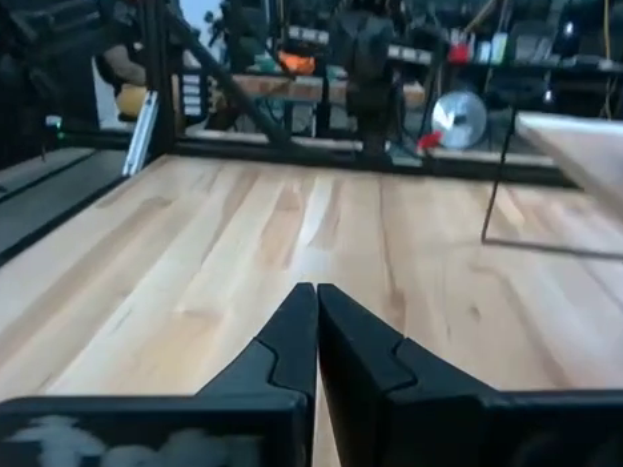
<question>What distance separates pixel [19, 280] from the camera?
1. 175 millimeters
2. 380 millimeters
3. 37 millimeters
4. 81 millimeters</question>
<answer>2</answer>
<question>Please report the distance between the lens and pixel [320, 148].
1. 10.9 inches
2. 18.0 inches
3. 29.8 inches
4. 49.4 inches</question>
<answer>3</answer>
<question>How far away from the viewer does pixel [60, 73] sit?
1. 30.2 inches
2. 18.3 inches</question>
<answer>1</answer>
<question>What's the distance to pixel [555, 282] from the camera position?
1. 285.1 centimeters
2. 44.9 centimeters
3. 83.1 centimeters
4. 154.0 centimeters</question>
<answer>2</answer>
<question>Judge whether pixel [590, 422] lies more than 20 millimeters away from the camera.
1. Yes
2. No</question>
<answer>1</answer>
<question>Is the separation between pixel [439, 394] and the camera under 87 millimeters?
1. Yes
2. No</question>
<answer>1</answer>
